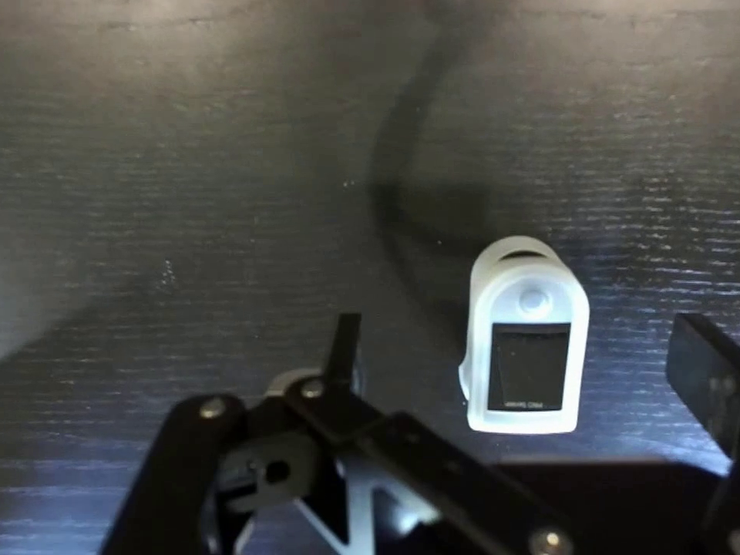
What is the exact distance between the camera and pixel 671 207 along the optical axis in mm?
187

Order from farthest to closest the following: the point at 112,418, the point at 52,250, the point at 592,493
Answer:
the point at 112,418 > the point at 52,250 > the point at 592,493

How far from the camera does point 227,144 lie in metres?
0.20

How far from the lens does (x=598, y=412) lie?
0.22 meters

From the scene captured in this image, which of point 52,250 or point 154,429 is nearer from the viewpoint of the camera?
point 52,250

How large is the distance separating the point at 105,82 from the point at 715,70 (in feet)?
0.65

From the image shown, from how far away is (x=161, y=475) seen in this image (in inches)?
3.63

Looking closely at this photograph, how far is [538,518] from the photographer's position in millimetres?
71

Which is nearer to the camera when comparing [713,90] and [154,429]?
[713,90]

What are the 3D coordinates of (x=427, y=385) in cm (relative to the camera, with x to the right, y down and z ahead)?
(2.3, 4.2, 22.1)

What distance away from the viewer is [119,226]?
212 mm

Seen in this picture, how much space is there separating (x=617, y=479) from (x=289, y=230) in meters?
0.14

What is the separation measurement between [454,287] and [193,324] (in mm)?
101

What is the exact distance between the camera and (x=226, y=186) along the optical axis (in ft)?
0.66

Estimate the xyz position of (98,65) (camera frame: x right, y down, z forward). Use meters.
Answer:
(-0.088, -0.069, 0.193)

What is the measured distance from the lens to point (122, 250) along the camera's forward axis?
215 mm

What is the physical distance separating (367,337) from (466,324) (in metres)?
0.04

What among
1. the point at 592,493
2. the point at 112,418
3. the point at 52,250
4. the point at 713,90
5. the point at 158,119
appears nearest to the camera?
the point at 592,493

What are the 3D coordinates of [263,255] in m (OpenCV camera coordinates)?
(-0.039, -0.008, 0.210)

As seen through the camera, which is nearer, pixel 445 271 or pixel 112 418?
pixel 445 271

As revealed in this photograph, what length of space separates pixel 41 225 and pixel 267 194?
0.09 meters

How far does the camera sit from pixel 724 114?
17.5 cm

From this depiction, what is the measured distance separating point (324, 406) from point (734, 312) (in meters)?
0.17
